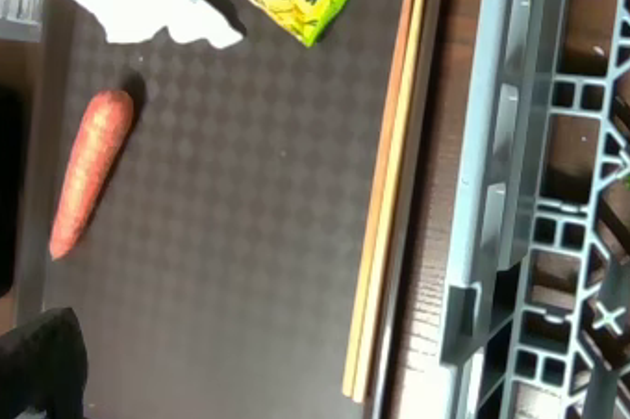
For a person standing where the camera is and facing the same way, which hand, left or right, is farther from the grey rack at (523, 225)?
left
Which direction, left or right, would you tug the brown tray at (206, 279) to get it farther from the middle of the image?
left
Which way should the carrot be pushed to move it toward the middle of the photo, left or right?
right
